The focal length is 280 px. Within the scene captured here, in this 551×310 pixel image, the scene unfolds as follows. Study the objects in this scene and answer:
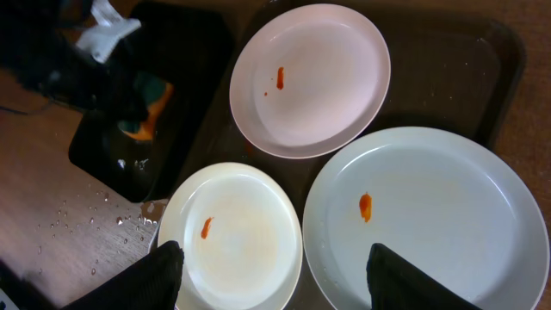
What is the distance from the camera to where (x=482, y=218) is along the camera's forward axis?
0.24 m

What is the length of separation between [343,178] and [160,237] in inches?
9.31

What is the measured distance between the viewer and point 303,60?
34.7 centimetres

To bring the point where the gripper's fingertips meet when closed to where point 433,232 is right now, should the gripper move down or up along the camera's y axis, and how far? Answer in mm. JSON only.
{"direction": "down", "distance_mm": 37}

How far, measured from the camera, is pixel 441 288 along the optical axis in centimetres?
6.4

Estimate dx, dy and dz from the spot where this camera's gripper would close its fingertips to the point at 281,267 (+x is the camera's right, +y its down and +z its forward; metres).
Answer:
(0.009, 0.089, 0.208)

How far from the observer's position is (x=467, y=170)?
24.8cm

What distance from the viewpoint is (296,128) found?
33.2cm

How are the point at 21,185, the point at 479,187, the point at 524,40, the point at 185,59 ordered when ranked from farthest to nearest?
the point at 21,185 > the point at 185,59 > the point at 524,40 > the point at 479,187

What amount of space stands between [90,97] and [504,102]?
41.5 cm

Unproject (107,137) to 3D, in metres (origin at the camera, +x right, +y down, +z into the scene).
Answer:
(-0.270, -0.027, 0.453)

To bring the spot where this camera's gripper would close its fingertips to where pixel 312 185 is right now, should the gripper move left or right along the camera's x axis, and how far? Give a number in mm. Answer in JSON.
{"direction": "right", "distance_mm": 42}

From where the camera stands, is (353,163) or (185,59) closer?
(353,163)

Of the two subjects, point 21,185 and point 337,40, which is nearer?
point 337,40

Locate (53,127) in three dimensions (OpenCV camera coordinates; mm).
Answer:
(-412, -49, 520)

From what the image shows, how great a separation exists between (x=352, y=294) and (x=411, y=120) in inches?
7.20

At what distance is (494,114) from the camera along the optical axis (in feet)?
0.86

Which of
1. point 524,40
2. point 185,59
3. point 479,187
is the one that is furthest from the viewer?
point 185,59

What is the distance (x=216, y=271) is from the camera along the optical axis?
0.33 meters

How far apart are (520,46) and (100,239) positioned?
0.57 metres

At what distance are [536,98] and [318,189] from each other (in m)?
0.22

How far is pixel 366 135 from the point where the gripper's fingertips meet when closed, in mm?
212

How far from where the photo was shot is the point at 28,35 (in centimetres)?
24.5

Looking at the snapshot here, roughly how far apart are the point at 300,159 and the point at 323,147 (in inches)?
1.28

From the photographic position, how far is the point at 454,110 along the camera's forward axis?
0.28 meters

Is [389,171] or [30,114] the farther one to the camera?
[30,114]

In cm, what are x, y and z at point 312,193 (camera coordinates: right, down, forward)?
(4.1, 4.1, 28.9)
